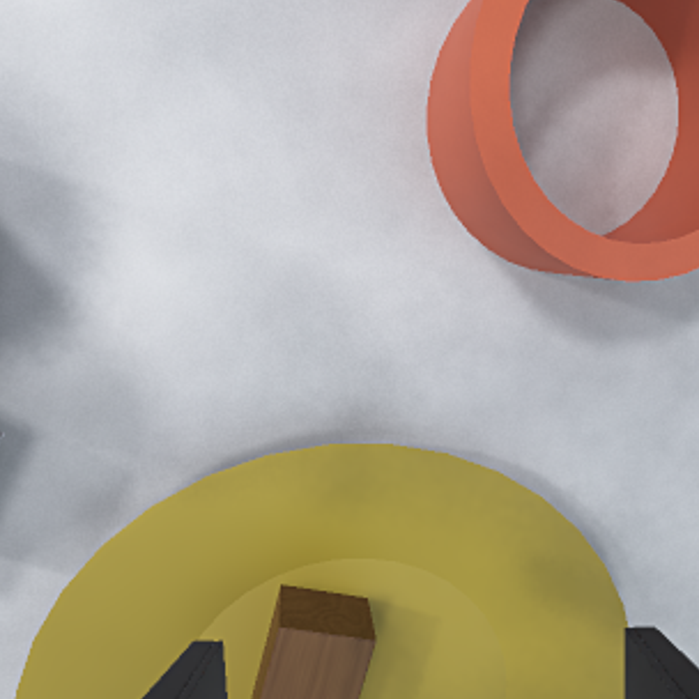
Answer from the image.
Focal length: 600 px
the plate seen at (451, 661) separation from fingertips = 134 mm.
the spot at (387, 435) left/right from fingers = Left by 10 mm.
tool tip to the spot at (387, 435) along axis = 103 mm.
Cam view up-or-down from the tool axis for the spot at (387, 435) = Up.
